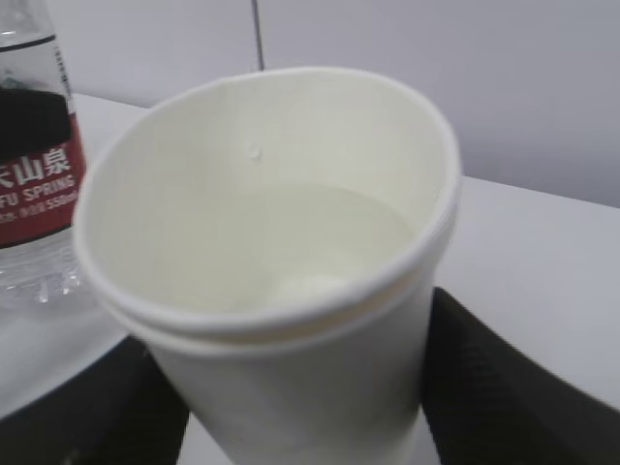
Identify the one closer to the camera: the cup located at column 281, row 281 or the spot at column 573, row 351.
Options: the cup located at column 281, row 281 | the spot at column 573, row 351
the cup located at column 281, row 281
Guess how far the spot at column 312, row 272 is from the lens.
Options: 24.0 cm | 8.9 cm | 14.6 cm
14.6 cm
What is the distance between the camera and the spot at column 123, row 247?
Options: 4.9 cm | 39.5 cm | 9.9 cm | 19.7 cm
9.9 cm
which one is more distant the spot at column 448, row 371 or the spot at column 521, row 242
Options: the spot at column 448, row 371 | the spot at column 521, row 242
the spot at column 521, row 242
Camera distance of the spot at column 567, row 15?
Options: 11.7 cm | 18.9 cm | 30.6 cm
30.6 cm
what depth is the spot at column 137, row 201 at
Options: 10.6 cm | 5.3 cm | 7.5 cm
10.6 cm
